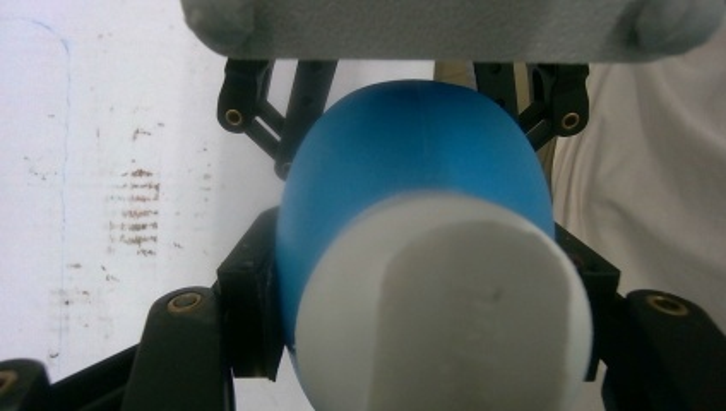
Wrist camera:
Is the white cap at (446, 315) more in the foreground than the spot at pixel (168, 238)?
Yes
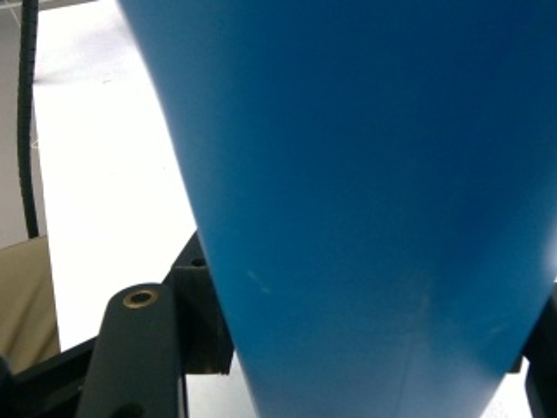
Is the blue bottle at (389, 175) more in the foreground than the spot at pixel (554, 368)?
Yes
